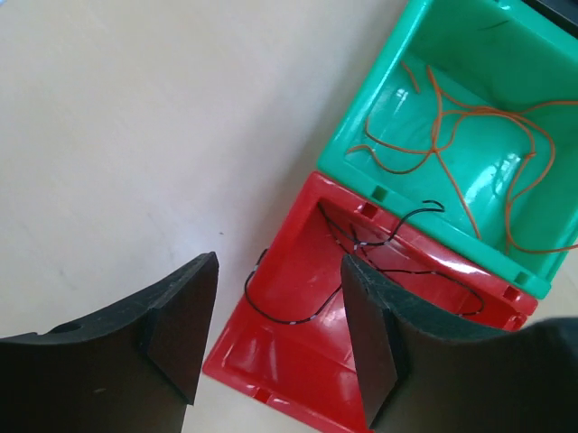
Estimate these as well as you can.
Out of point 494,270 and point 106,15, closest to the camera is point 494,270.
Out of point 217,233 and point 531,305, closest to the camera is point 531,305.
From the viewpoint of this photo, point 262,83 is 24.5 centimetres away.
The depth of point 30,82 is 23.7 centimetres.
